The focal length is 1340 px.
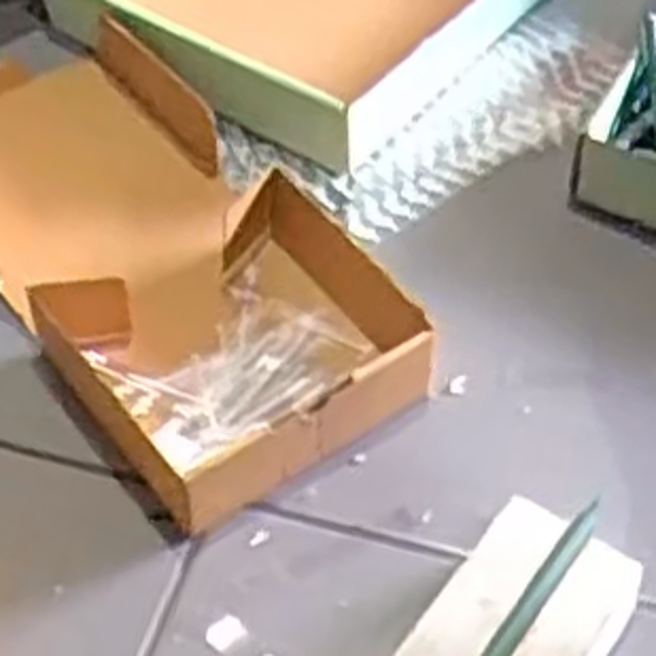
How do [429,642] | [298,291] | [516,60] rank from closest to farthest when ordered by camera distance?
[429,642] → [298,291] → [516,60]

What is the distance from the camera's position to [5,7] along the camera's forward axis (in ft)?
2.821

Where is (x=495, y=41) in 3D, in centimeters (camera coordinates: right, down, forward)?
(10.7, -18.2, 86.2)

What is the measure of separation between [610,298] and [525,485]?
146 mm

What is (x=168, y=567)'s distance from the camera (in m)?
0.653

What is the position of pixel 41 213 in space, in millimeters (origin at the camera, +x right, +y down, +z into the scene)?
(-171, -68, 812)

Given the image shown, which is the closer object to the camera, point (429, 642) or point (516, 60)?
point (429, 642)

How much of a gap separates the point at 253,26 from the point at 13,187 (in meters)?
0.435

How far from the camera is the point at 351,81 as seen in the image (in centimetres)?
120.2

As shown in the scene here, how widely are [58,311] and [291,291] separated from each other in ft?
0.424

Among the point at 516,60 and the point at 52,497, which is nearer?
the point at 52,497

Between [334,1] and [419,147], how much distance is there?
0.336m

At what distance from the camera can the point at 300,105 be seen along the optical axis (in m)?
0.798

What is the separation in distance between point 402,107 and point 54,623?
0.390 meters

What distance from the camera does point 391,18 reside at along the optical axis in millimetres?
1113

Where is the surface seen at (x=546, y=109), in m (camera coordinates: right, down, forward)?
(0.142, -0.141, 0.873)

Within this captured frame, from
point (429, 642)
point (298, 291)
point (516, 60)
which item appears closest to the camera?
point (429, 642)

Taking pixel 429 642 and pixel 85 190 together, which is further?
pixel 85 190

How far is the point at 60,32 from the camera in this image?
0.847 meters

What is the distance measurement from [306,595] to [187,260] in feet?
0.751

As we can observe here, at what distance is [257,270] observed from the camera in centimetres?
75.1

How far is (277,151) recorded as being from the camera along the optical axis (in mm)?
822

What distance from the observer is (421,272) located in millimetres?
750
